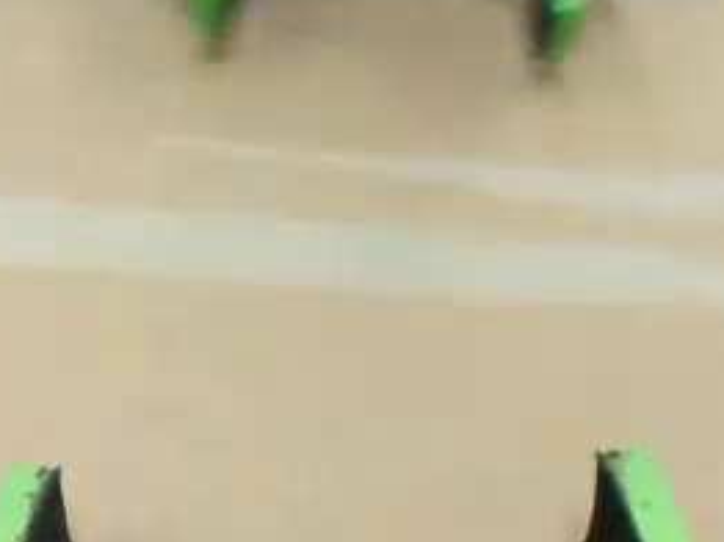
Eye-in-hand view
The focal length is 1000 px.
> Next, the distance between the surface at [493, 485] and the surface at [421, 286]. [mm]
51 mm.
> Give the depth of the surface at [512, 147] relative to the camera. [mm]
248 mm.
> distance from camera to the surface at [421, 286] in mm?
212 mm.
> Would you say the surface at [51, 48] or the surface at [31, 454] is farther from the camera?
The surface at [51, 48].
